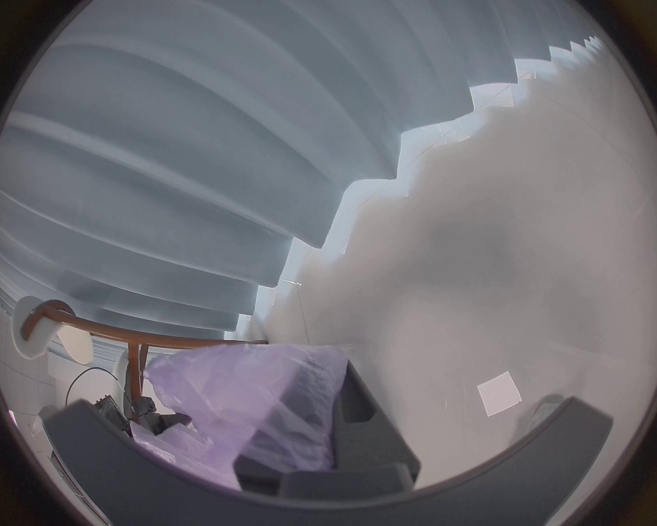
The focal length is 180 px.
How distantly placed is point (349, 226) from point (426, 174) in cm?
19.8

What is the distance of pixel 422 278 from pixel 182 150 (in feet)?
1.35

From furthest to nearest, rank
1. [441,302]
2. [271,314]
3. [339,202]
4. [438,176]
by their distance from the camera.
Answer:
1. [271,314]
2. [339,202]
3. [438,176]
4. [441,302]

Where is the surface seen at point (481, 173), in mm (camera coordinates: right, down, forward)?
(251, -147, 213)

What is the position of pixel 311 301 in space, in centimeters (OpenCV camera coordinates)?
(-4.2, 9.5, 43.4)

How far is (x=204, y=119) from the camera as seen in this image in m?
0.18

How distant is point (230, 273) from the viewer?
16.09 inches

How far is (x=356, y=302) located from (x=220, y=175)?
32.5 cm

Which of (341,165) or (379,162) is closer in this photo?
(379,162)

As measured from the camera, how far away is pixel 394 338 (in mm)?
269

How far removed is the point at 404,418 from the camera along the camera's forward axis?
21.2 cm

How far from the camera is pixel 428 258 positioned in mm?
261

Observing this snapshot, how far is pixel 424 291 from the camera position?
9.99 inches

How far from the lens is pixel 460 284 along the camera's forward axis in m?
0.22

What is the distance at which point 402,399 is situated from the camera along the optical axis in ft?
0.74

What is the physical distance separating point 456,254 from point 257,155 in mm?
357

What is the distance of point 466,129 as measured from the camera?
0.23 meters

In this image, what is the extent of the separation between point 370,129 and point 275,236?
1.122ft

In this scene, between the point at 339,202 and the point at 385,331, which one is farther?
the point at 339,202

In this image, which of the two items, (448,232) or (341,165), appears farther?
(341,165)

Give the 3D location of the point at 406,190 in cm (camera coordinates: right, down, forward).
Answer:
(15.5, -14.3, 31.7)

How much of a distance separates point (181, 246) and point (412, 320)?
47.2 centimetres

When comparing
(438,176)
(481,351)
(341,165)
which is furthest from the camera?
(341,165)
